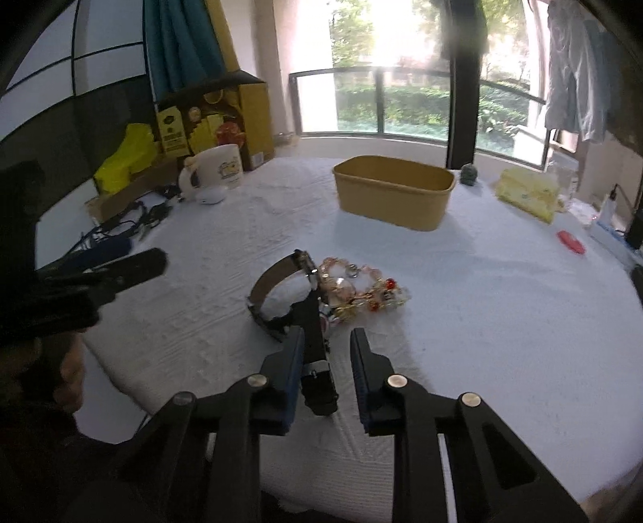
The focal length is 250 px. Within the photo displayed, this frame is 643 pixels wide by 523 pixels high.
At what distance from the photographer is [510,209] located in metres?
0.319

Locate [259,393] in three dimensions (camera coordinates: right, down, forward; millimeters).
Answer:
(-21, 40, 71)

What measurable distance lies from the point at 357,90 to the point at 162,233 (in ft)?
6.562

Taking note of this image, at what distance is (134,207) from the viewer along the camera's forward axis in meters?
0.400

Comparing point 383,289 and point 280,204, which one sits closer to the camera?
point 383,289

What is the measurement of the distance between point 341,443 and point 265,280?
142 millimetres

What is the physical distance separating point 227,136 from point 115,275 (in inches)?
19.70

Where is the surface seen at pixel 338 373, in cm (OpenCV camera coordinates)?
(1.0, 7.2, 16.2)

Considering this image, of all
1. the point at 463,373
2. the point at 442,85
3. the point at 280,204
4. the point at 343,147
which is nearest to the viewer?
the point at 463,373

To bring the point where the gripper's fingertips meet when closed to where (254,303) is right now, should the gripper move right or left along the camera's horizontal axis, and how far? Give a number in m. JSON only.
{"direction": "left", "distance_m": 0.059}

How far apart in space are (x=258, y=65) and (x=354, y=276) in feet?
7.227

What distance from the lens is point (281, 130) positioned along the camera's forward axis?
6.294 ft

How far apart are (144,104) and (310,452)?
881 millimetres

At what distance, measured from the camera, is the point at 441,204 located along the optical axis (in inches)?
10.24

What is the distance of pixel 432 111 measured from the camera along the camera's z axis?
1535 millimetres

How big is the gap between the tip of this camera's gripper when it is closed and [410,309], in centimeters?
9.9

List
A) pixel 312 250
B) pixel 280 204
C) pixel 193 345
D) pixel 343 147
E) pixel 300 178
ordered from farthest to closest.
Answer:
pixel 343 147
pixel 300 178
pixel 280 204
pixel 312 250
pixel 193 345

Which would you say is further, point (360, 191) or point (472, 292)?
point (360, 191)

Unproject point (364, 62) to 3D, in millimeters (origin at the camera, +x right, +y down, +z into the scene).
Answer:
(322, -1667, 1450)

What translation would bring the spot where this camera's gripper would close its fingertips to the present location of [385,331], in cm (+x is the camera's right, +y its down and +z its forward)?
(4.6, 1.2, 5.5)

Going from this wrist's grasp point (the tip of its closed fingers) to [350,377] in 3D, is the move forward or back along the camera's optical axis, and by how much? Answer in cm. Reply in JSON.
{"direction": "forward", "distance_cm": 2.9}

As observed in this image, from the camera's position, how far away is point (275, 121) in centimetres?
186.9

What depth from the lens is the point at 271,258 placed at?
26.9 cm

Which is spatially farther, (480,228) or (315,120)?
(315,120)

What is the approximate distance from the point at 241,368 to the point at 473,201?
0.404 m

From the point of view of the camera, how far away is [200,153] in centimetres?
43.3

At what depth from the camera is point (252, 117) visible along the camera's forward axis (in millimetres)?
467
